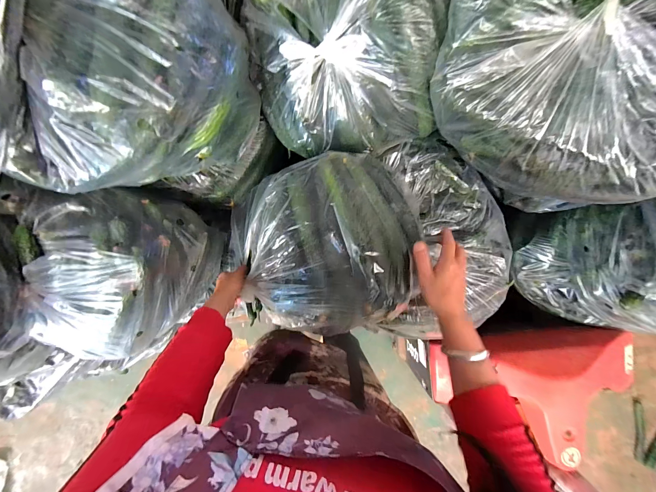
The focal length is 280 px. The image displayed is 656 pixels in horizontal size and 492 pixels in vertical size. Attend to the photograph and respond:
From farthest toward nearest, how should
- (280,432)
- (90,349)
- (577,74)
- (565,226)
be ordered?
(565,226) → (90,349) → (577,74) → (280,432)

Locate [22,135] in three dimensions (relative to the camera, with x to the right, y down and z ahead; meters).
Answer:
(-0.488, -0.176, 0.441)

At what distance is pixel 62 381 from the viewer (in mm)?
881

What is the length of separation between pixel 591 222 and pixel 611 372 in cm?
43.8

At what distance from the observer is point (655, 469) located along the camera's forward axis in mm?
1193

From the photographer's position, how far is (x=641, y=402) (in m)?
1.228

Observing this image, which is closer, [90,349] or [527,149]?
[527,149]

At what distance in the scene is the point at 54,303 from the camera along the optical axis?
516 mm

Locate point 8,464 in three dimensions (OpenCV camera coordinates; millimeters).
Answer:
(-1521, 1039, 1315)

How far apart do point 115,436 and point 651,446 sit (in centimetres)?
199.9

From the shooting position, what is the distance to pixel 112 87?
0.390 m

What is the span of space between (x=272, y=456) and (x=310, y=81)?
57.1cm

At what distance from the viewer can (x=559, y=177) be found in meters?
0.423

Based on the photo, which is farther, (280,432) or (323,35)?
(323,35)

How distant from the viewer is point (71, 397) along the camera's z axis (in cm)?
138.6

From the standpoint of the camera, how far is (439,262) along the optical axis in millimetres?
441

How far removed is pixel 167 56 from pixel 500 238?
71.7 cm

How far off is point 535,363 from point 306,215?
29.15 inches

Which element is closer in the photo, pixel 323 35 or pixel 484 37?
pixel 484 37

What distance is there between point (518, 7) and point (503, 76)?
7.9cm

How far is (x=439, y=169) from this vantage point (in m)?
0.590

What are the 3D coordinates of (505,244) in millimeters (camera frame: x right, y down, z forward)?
(402, -3, 623)

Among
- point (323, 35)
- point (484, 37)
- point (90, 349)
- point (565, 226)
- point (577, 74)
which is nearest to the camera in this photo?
point (577, 74)
